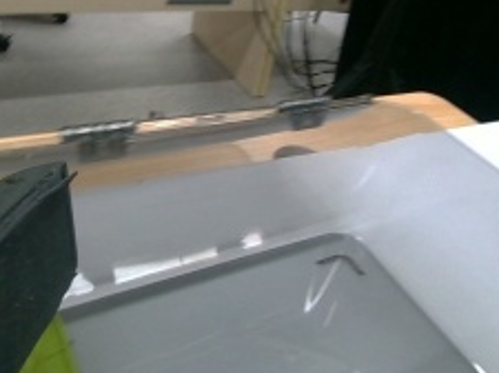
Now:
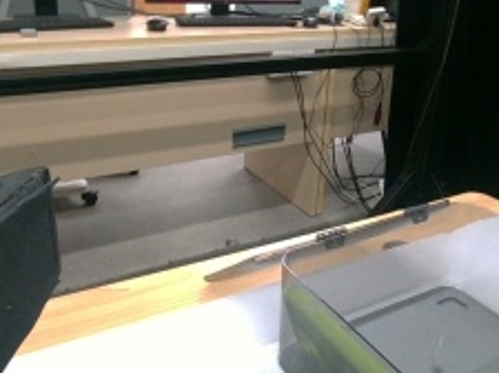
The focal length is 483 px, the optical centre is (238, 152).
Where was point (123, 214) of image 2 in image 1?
[37, 66]
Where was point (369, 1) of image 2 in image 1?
out of view
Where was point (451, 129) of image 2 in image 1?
[424, 19]
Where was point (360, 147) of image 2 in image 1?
[324, 29]
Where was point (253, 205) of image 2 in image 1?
[192, 76]
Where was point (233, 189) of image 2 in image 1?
[174, 55]
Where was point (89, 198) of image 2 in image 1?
[1, 43]
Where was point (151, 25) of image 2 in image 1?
out of view
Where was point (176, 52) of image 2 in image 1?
out of view
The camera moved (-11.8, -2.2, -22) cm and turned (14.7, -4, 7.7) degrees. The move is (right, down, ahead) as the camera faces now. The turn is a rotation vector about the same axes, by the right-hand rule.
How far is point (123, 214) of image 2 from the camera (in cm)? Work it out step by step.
In image 1: (37, 66)
Lens distortion: small
With the camera's turn undone = (37, 66) rotated by (-14.7, 4, -7.7) degrees = (75, 216)
Shift in x = 75 − 123 = -48 px
Pixels from centre = 75 − 238 = -163 px
Depth = (focal length × move right − pixels from centre × move ahead) / shift = (483 × (-11.8) − (-163) × (-22)) / (-48) = (-5699.4 − 3586) / (-48) = -9285.4 / (-48) = 193.4 cm
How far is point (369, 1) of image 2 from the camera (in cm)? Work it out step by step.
In image 1: out of view, so can't triangulate
Depth ≈ 198.1 cm
